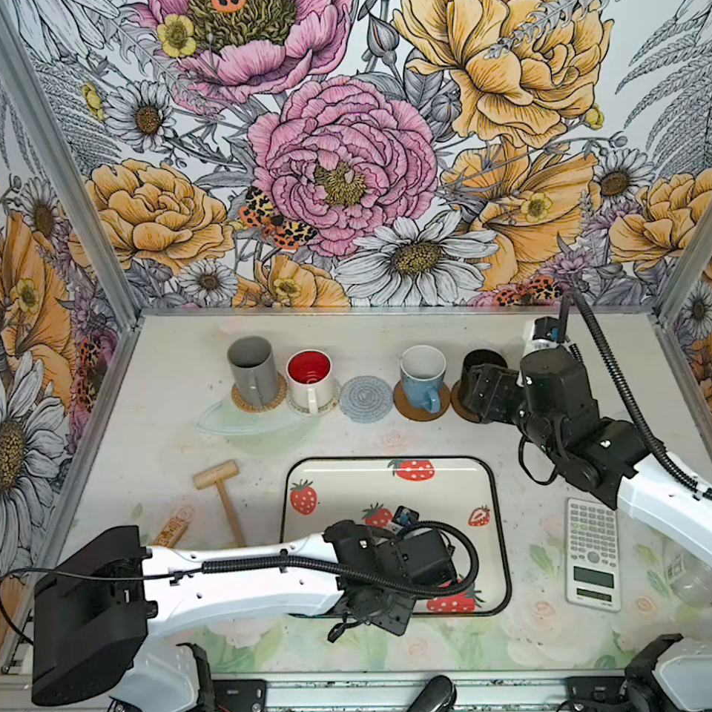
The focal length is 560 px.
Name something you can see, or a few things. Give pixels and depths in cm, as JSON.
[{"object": "scratched brown wooden coaster", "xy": [455, 393], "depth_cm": 108.9}, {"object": "white calculator", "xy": [593, 568], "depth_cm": 86.5}]
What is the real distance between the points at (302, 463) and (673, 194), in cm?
86.0
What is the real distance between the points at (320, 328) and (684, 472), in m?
0.834
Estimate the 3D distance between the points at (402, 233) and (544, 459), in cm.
51.7
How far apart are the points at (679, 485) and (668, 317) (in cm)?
87.0
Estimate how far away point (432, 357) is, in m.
1.025
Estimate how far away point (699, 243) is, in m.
1.128
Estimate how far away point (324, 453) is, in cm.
101.2
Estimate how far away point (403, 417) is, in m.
1.069
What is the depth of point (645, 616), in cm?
83.7
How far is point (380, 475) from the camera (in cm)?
98.6
